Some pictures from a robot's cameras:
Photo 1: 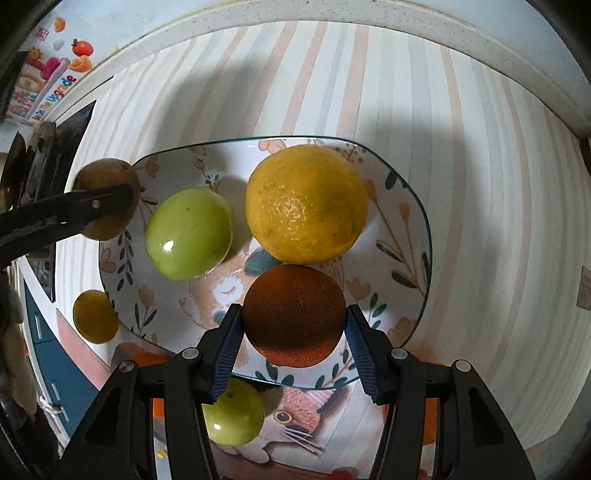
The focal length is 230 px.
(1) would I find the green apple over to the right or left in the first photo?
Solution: left
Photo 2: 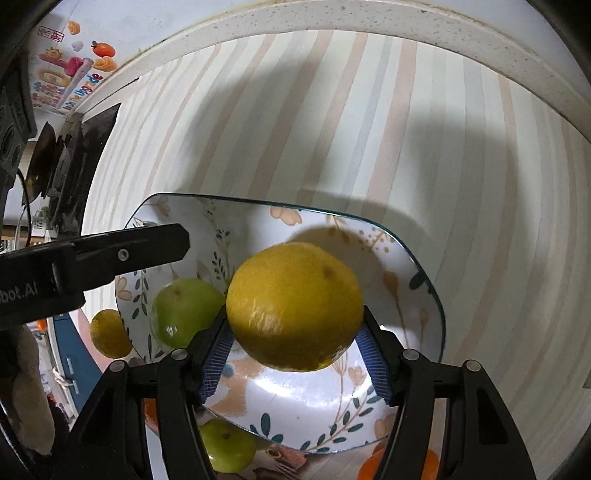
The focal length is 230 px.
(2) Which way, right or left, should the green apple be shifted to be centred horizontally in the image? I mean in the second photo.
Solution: right
